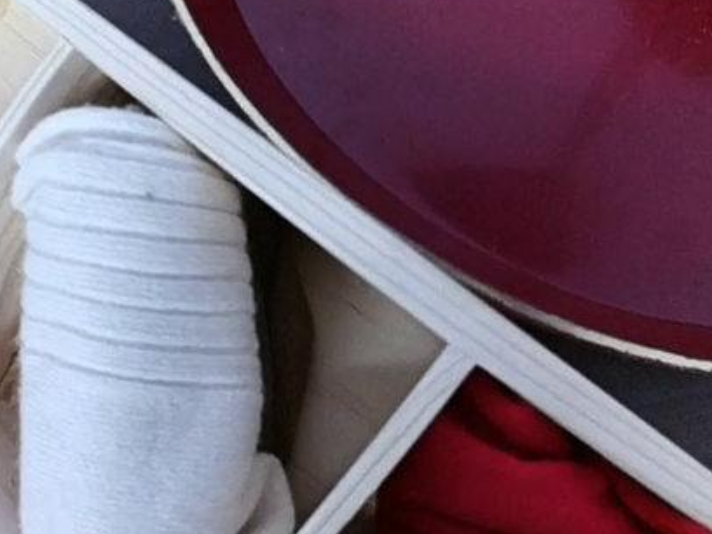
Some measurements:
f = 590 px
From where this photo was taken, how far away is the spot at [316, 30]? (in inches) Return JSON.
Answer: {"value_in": 5.3}
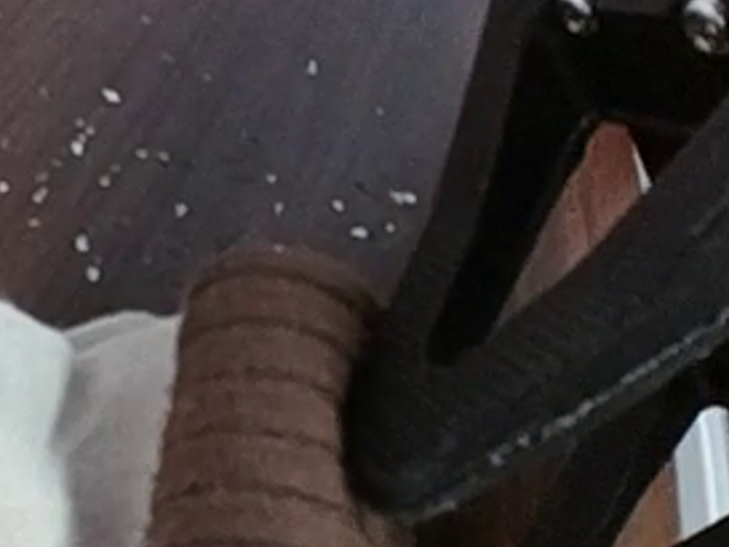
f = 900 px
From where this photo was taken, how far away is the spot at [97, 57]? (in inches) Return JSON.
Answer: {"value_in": 6.7}
